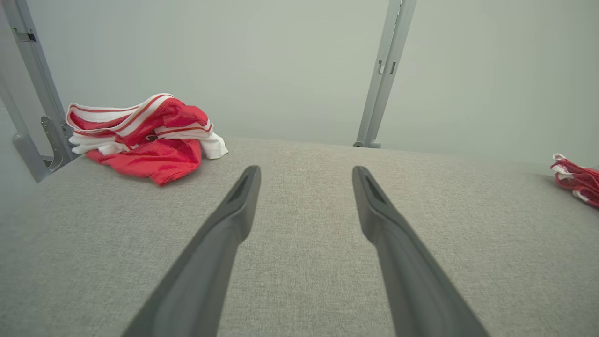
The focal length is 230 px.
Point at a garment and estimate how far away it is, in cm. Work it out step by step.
Location: (142, 138)
Opposite edges: (143, 102), (151, 178)
Size in the image = sqrt((151 - 143)^2 + (178 - 102)^2) = 76 px
Physical size: about 9.5 cm
Depth = focal length * physical size / size in the image = 230 * 9.5 / 76 = 28.8 cm
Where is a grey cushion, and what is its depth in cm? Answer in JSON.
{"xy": [94, 239], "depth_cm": 21.1}
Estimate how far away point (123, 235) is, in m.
0.217
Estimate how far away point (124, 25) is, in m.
0.529
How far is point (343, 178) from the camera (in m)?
0.343
